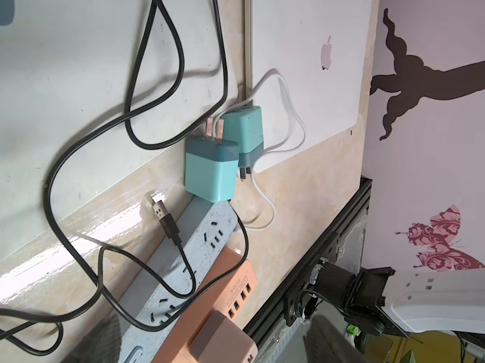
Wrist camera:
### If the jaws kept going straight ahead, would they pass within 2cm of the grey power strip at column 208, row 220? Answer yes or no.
No

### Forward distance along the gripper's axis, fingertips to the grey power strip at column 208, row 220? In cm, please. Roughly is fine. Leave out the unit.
13

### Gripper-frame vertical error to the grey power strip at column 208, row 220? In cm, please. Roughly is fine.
down 4

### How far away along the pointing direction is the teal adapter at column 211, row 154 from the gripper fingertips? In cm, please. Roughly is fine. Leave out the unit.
13

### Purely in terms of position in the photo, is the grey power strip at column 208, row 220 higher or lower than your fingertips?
Higher

